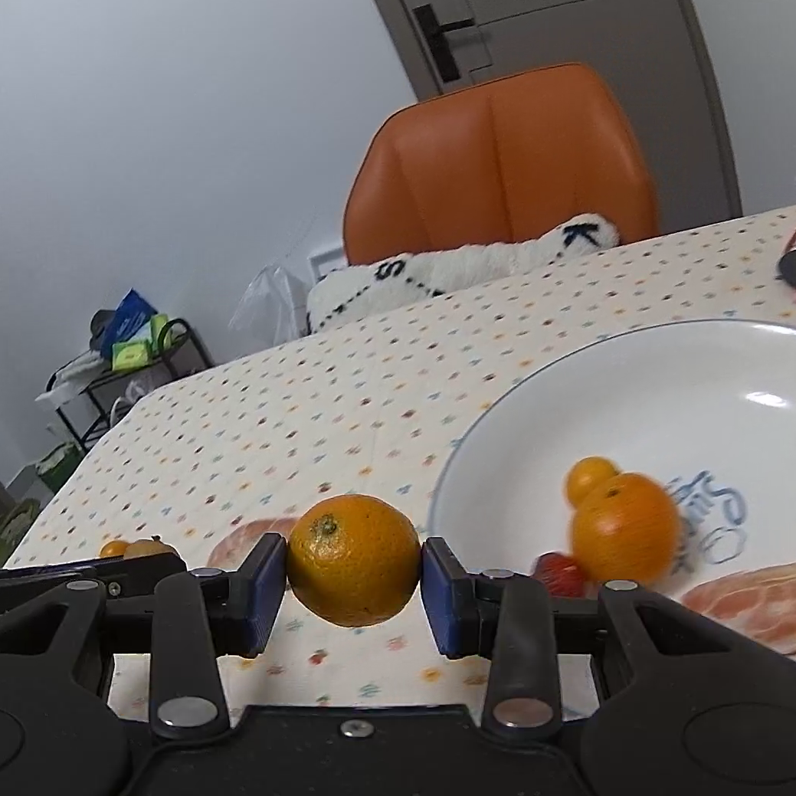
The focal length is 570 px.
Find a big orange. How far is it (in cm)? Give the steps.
Position in the image: (355, 553)
Endpoints: (353, 494), (353, 626)
Apparent size = 626 - 494 = 132 px
True size ≈ 3.2 cm
Distance from the camera = focal length × true size / apparent size = 570 × 3.2 / 132 = 13.8 cm
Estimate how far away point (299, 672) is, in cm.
22.0
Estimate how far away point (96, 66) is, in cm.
147.3
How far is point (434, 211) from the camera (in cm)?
80.0
